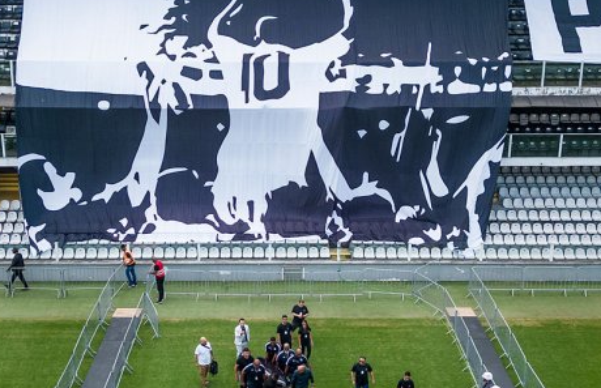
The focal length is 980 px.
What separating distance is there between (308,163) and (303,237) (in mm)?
2194

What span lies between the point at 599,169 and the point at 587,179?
762 millimetres

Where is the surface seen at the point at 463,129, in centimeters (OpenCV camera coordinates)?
(484, -191, 2921)

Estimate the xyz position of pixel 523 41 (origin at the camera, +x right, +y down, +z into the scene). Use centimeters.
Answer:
(712, -488, 3138)

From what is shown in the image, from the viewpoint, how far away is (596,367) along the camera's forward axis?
23260 mm

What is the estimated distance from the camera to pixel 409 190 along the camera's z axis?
29572 millimetres

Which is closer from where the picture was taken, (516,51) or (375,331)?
(375,331)

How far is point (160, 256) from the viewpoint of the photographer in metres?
28.7

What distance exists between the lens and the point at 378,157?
96.4ft

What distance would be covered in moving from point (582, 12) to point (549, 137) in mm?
4357

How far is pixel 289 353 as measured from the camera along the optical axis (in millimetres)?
20999

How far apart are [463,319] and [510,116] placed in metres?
8.73

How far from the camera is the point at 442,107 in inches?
1147

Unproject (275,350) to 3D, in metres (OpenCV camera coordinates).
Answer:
(-0.56, 3.45, 21.53)

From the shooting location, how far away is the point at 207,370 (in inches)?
862

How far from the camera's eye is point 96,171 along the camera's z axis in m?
29.2

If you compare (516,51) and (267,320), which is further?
(516,51)

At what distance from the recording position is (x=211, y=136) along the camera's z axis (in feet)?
96.1

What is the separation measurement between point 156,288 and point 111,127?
5094 mm

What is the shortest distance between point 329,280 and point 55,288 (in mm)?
7719
